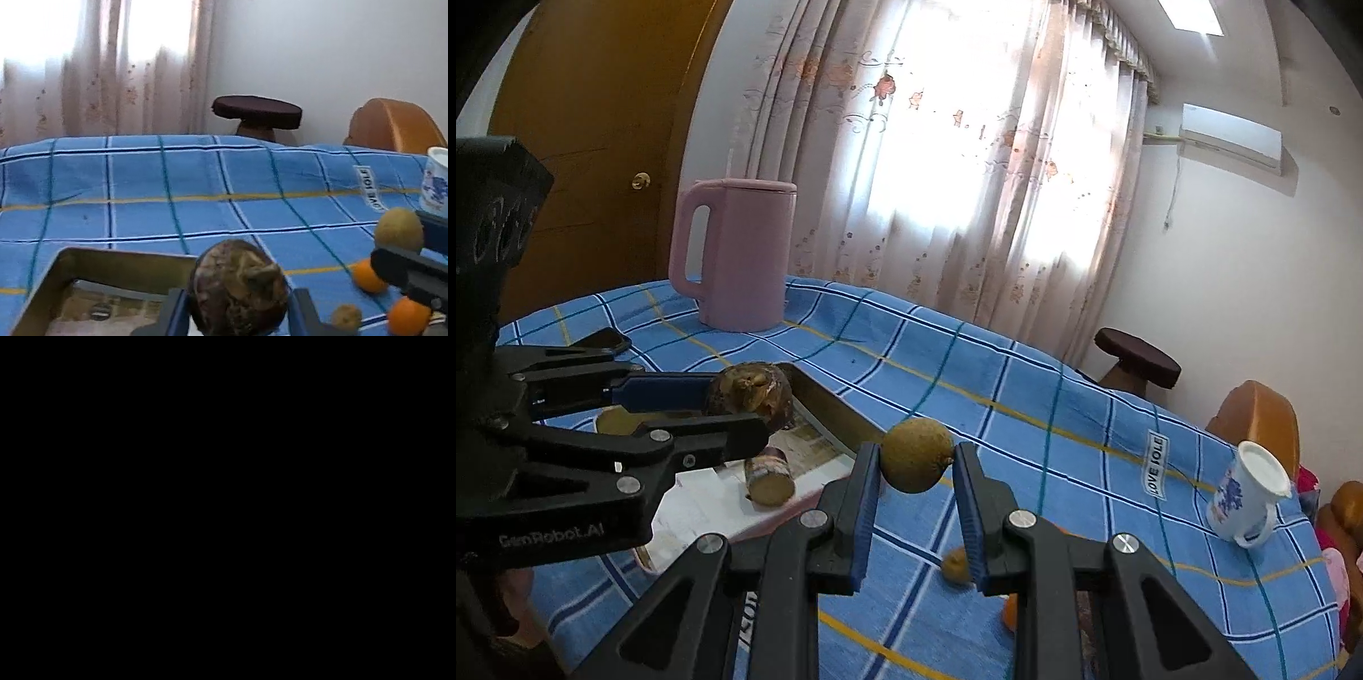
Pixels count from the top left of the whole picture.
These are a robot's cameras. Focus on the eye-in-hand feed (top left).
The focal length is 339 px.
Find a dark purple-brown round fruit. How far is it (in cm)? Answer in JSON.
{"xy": [238, 298], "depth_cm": 11.0}
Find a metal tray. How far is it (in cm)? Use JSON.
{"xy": [49, 294], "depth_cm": 22.4}
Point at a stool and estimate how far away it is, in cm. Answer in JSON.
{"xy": [257, 114], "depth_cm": 207.6}
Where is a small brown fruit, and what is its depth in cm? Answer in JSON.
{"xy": [346, 317], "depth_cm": 25.1}
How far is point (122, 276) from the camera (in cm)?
26.5
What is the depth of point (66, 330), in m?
0.23
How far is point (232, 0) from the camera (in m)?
2.27
